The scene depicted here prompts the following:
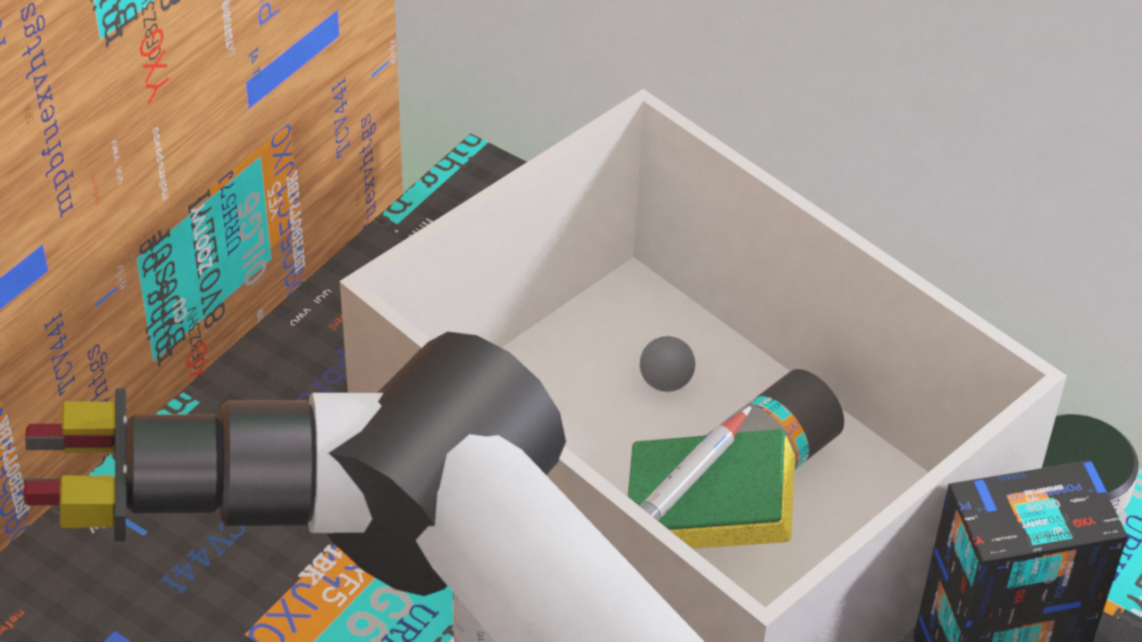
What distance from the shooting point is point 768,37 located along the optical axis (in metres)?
3.19

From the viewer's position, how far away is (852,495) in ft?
5.43

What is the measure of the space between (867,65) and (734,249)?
4.940 feet

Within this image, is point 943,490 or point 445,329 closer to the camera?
point 943,490

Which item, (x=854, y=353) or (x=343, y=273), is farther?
(x=343, y=273)

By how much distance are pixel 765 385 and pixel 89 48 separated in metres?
0.56

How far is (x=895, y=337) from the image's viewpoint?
5.307ft

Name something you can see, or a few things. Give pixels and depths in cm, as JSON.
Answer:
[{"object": "box", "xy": [1022, 558], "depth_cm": 141.2}, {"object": "ball", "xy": [667, 364], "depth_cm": 169.0}]

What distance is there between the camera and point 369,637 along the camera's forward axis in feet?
5.12

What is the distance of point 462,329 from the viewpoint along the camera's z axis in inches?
66.61

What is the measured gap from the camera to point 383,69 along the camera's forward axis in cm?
192.8

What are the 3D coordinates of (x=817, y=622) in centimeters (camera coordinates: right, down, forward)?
(15.7, 19.2, 143.0)

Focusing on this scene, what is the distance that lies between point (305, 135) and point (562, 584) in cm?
81.9

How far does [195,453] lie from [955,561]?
51.8 cm

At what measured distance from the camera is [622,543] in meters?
1.45

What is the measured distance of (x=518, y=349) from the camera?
174.7cm

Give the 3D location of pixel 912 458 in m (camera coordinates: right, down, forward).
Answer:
(0.254, 0.103, 1.678)

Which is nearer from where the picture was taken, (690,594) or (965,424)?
(690,594)
